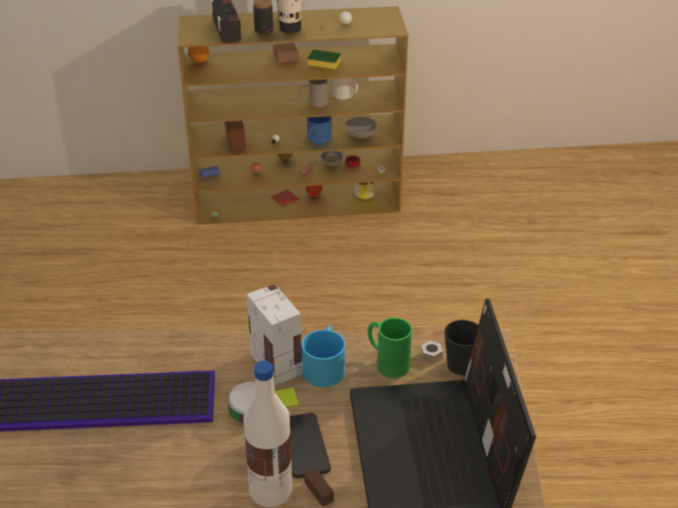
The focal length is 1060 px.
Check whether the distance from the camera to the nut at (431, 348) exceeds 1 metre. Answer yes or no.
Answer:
yes
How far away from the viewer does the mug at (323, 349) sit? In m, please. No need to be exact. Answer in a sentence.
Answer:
Its depth is about 2.1 metres.
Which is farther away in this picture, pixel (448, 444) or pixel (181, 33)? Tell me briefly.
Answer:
Farther: pixel (181, 33)
